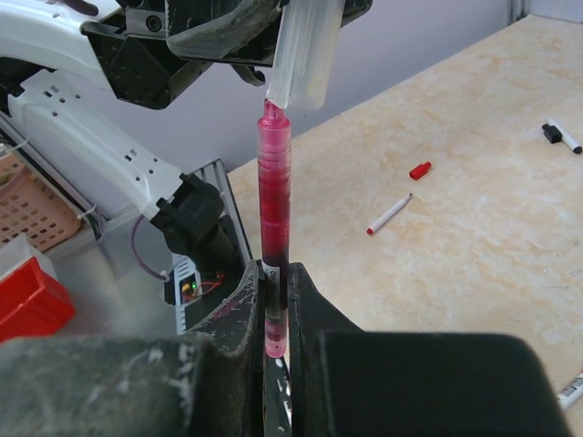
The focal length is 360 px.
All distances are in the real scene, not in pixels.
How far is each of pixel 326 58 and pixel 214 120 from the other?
697 mm

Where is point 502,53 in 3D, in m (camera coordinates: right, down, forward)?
(0.400, -0.319, 0.669)

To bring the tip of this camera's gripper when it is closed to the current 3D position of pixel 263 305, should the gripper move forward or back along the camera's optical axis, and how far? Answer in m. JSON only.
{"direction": "back", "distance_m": 0.049}

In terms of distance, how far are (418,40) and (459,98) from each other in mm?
222

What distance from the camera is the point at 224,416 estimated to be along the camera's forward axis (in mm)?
49

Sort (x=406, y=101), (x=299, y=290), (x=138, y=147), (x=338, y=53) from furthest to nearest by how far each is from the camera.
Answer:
(x=338, y=53) → (x=406, y=101) → (x=138, y=147) → (x=299, y=290)

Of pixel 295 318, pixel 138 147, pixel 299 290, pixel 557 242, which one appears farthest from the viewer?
pixel 138 147

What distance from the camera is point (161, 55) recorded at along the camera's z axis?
238mm

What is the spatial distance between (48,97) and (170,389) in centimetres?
46.3

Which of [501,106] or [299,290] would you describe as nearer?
[299,290]

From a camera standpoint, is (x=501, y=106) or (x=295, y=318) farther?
(x=501, y=106)

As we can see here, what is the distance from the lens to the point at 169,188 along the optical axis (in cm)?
43.9

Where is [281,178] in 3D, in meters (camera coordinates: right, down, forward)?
(-0.003, -0.012, 0.105)

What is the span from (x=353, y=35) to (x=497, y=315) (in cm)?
59.5

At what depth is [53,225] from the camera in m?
0.760

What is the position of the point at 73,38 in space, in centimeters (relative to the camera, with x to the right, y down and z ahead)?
(-16.9, -14.2, 27.3)

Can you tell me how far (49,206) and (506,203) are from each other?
32.56 inches

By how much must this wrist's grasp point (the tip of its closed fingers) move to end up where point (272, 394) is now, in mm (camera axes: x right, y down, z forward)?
(-16, 167, 235)

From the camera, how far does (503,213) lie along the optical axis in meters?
0.431

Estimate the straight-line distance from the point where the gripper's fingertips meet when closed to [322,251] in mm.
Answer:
354

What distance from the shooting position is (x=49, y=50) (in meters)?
0.301

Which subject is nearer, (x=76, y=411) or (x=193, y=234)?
(x=76, y=411)

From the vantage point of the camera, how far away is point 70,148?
1.348 ft

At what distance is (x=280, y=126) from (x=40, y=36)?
0.313 meters

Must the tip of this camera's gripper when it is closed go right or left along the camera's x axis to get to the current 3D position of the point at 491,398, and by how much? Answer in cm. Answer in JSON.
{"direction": "right", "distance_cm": 2.1}

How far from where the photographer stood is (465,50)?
0.729 m

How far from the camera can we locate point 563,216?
399 mm
